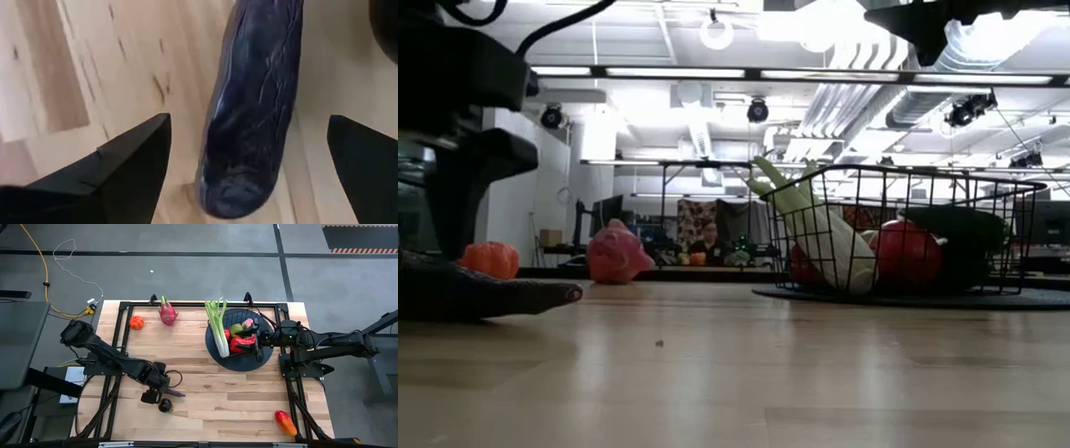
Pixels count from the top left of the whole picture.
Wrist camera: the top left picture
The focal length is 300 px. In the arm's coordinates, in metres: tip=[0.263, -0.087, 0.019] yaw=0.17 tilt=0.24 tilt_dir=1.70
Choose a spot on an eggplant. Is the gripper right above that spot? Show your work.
Eggplant: at (259, 66)
Where the gripper would land: (256, 129)
Offset right in the image ≈ 0.001 m
Offset up in the image ≈ 0.024 m
Image right, in the arm's axes = (cos(yaw), sin(yaw)) = (cos(0.17), sin(0.17)) = (0.986, 0.169)
Image up, in the arm's axes = (-sin(yaw), cos(yaw)) = (-0.169, 0.986)
Move = offset right × image right + offset up × image up = 0.001 × (0.986, 0.169) + 0.024 × (-0.169, 0.986) = (-0.003, 0.024) m
New position = tip + move = (0.263, -0.087) + (-0.003, 0.024) = (0.260, -0.063) m
Length of the move = √((-0.003)² + 0.024²) = 0.024 m
Lined up (within 0.02 m)? 0.024 ≥ 0.02, so no
